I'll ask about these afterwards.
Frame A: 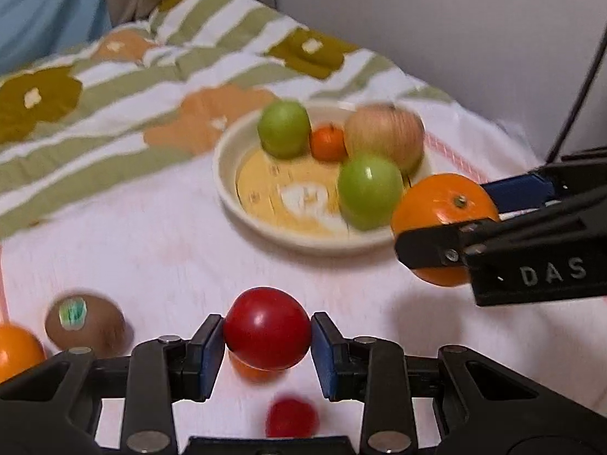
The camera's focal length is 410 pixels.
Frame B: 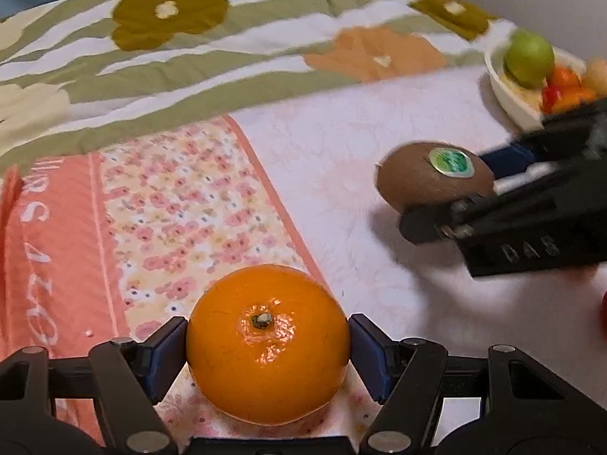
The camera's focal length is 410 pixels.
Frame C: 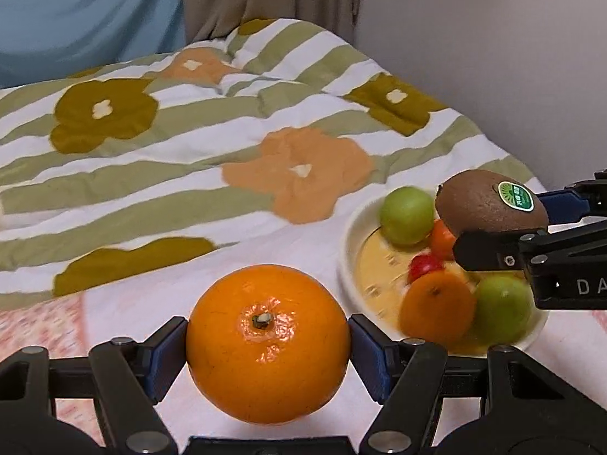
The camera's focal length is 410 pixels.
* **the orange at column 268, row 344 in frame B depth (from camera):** 12.5 cm
